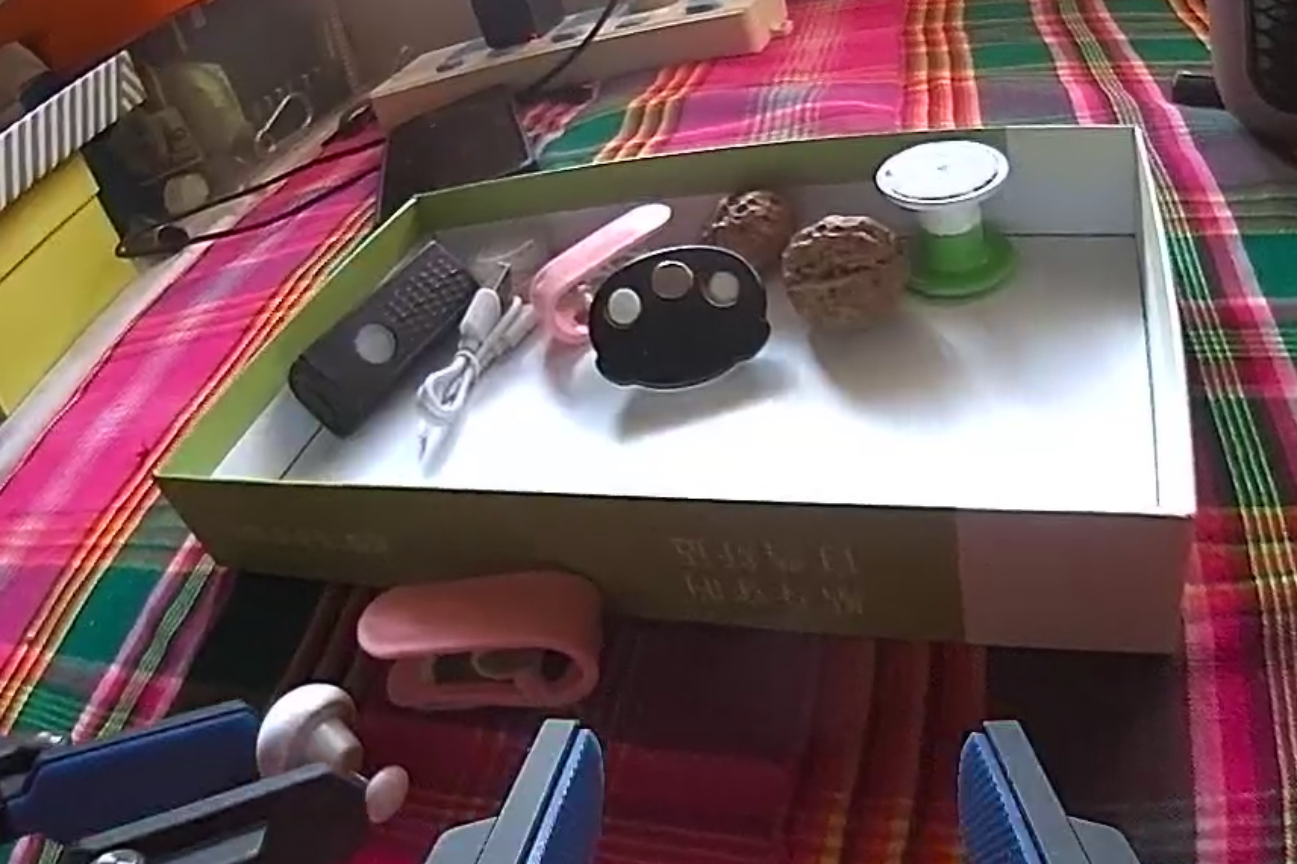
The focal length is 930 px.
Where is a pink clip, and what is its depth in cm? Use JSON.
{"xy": [564, 288], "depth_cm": 25.1}
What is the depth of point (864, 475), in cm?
20.1
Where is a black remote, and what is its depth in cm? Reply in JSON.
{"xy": [370, 350], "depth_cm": 25.4}
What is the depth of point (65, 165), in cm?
40.4
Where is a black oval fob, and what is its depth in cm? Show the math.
Pixel: (673, 316)
Opposite edges: (590, 337), (766, 298)
Size in pixels = √((766 − 590)² + (337 − 298)²) = 180 px
Actual size ≈ 4.6 cm
Depth = focal length × actual size ÷ size in pixels = 930 × 4.6 ÷ 180 = 23.8 cm
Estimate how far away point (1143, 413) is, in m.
0.195
